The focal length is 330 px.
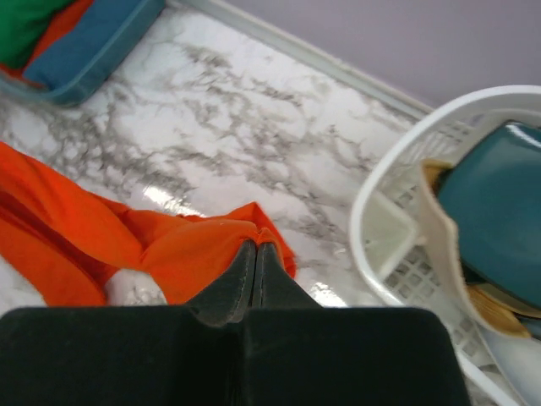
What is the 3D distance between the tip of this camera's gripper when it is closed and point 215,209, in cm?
37.6

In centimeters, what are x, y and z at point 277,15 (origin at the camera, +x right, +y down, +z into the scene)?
(0.8, -32.6, 56.8)

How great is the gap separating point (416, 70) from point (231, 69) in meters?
0.30

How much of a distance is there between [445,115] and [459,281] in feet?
0.61

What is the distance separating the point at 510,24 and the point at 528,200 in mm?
201

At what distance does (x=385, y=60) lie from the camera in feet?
1.71

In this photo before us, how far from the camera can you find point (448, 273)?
0.29 m

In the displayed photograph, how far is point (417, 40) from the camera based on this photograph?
0.46m

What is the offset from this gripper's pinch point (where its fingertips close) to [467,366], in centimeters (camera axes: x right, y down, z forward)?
(18.3, 12.7, 14.8)

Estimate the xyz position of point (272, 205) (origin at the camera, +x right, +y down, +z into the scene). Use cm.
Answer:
(0.0, 0.2, 51.2)

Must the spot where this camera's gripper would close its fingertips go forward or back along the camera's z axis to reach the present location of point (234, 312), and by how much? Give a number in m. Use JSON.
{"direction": "back", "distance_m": 0.074}

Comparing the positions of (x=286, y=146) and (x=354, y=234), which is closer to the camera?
(x=354, y=234)

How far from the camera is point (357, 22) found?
487 mm

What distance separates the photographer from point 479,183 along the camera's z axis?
1.260 ft

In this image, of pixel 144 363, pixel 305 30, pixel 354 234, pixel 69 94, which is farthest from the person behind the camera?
pixel 305 30

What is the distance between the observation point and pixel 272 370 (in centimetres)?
3.1

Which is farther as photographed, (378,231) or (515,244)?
(378,231)

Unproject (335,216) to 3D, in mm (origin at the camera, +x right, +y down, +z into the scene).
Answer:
(94, 17, 503)

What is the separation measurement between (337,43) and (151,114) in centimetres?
33.4

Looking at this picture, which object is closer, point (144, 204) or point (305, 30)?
point (144, 204)

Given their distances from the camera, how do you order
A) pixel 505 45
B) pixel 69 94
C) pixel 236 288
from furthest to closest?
pixel 69 94 → pixel 505 45 → pixel 236 288

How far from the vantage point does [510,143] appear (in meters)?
0.38

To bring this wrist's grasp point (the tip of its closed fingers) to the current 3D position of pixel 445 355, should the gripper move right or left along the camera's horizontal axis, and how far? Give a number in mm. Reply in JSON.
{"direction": "right", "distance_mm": 22}

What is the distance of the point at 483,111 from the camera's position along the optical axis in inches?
15.19

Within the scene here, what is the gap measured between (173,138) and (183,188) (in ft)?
0.30

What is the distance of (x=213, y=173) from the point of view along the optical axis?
53.1 centimetres

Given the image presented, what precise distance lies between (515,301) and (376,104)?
343 mm
